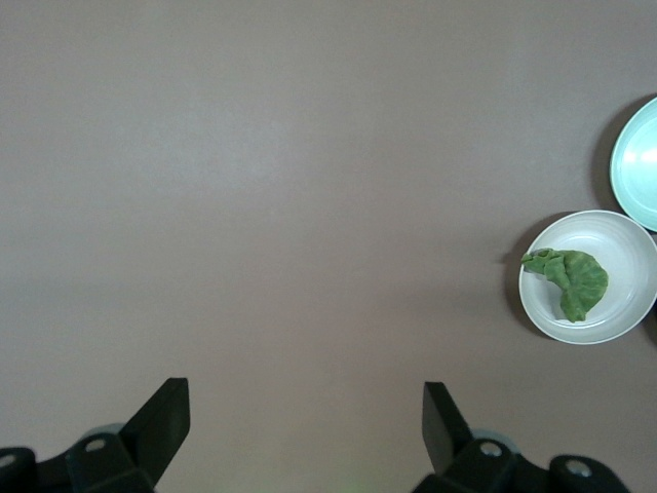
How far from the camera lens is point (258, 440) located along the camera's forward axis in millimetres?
665

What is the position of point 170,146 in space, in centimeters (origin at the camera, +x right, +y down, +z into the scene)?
(-24.2, -15.7, 59.6)

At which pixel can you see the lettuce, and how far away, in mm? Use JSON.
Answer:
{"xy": [570, 282], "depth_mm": 571}

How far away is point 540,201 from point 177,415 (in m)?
0.58

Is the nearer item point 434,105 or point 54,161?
point 434,105

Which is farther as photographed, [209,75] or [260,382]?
[260,382]

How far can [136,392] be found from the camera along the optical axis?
0.66 meters

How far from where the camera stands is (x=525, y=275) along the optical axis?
577 mm

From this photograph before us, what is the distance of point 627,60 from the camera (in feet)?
1.77

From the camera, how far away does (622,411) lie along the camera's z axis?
62.0cm

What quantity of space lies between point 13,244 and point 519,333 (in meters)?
0.81

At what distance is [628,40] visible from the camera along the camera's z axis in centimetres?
53.7

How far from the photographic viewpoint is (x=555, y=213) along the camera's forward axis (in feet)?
1.90

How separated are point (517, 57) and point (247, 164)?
411 mm

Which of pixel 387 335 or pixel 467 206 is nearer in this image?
pixel 467 206

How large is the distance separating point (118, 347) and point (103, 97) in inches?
15.55

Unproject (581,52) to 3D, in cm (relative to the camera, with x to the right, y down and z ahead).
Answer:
(34.4, -27.2, 54.3)

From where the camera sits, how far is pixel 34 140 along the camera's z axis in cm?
60.6
